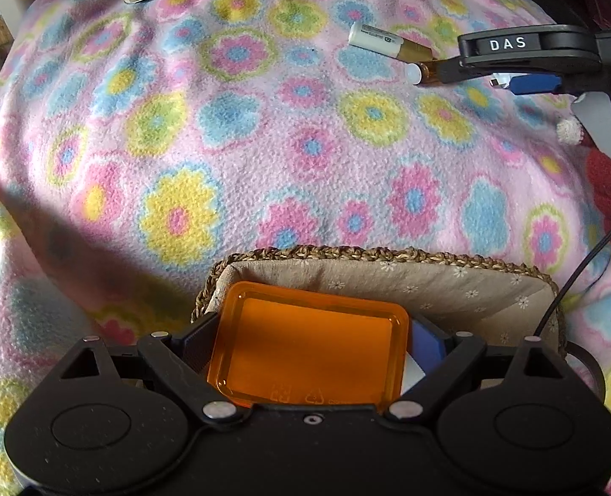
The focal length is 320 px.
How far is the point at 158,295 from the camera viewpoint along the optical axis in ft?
0.663

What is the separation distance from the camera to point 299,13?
257mm

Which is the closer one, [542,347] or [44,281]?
[542,347]

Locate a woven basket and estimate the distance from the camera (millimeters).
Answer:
[396, 256], 167 millimeters

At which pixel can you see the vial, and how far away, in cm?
[420,72], 23.1 cm

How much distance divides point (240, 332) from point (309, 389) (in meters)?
0.037

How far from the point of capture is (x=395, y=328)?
12.6 centimetres

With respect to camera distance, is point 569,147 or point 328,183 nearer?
point 328,183

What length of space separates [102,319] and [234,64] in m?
0.227

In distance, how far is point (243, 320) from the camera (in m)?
0.129

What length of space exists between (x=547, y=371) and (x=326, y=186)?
153 millimetres

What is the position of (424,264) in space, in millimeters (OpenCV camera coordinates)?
(65, 9, 164)

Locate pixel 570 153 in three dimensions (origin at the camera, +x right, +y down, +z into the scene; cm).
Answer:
(26.7, -9.5, 22.4)

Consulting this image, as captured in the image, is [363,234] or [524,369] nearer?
[524,369]

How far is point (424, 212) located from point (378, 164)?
4.4 centimetres

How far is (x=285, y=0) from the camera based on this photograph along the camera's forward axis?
9.99 inches

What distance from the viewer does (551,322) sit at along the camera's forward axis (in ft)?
0.531

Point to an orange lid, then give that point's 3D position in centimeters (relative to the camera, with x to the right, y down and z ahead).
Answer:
(311, 344), at (0.2, 3.9, 12.5)

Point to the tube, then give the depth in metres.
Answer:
(389, 43), 0.235 metres

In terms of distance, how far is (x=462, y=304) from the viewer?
19.9cm

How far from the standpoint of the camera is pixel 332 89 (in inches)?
8.55

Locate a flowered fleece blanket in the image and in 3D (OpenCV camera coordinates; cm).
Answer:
(270, 135), at (-2.3, -7.1, 19.0)
